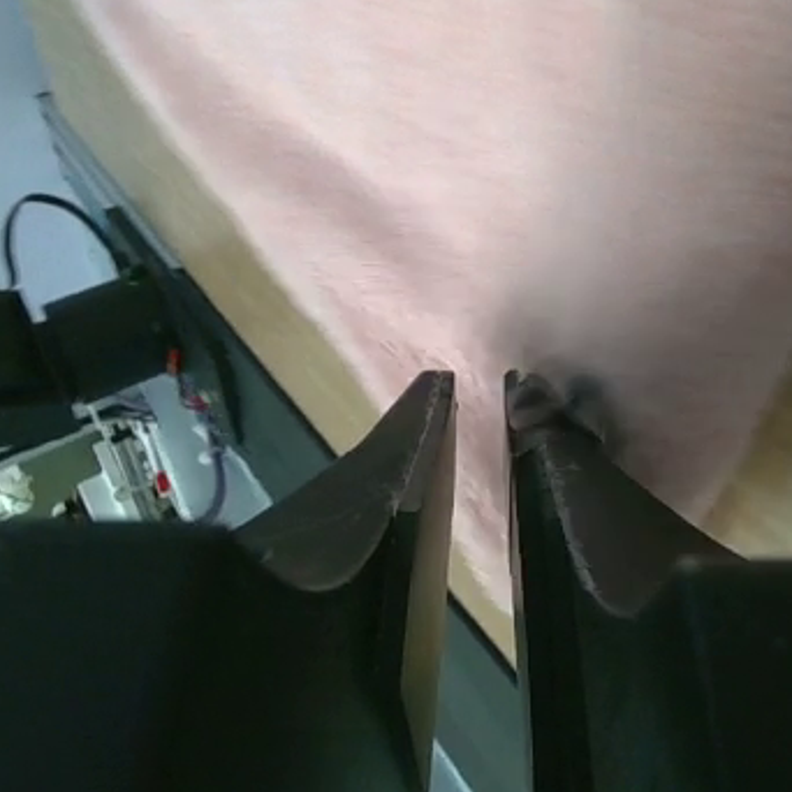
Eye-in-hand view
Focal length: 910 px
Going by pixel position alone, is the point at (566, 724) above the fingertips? no
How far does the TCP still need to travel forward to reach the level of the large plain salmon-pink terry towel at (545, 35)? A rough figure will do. approx. 3 centimeters
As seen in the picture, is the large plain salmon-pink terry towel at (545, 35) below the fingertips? no
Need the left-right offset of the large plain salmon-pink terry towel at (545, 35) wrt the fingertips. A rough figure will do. 1 centimeter right
